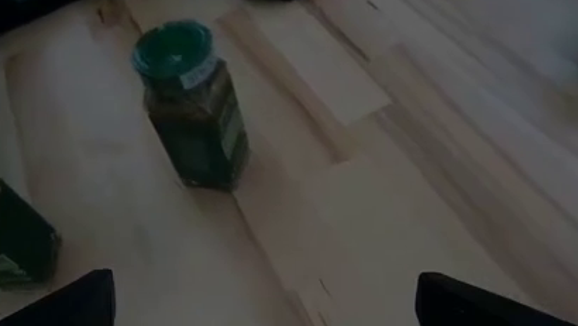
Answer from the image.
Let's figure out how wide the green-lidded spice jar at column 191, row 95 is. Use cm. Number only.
5.2
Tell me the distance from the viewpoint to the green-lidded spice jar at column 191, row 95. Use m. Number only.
0.244
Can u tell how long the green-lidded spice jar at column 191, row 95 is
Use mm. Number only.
108
